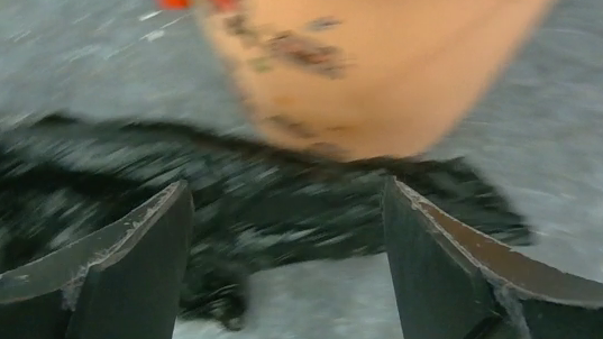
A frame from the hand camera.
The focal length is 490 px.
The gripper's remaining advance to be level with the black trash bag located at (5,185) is 7 centimeters.
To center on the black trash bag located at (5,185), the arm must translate left.
